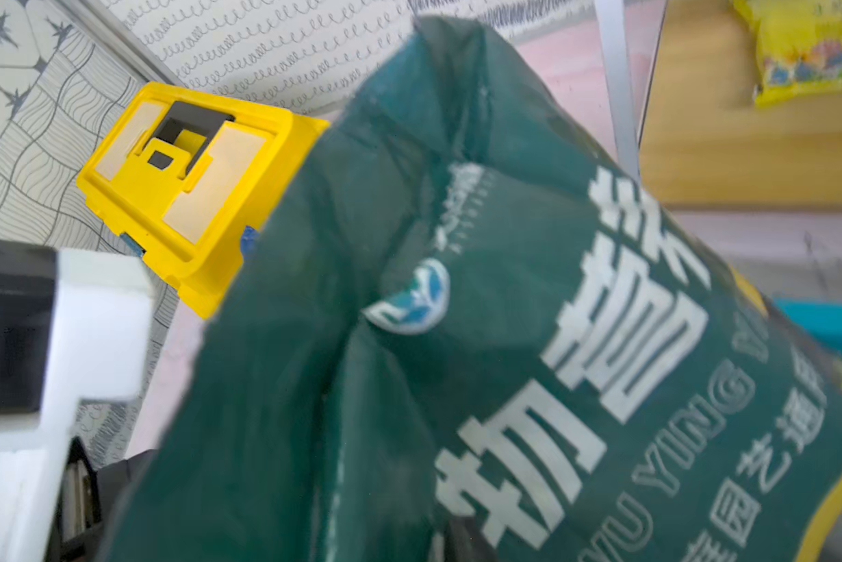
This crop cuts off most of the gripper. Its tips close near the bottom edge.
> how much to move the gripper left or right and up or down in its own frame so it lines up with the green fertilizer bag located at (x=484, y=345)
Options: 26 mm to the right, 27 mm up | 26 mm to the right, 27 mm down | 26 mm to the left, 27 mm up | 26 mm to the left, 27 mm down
26 mm to the right, 27 mm up
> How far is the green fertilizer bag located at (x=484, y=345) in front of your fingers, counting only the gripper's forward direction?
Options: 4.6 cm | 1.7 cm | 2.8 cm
2.8 cm
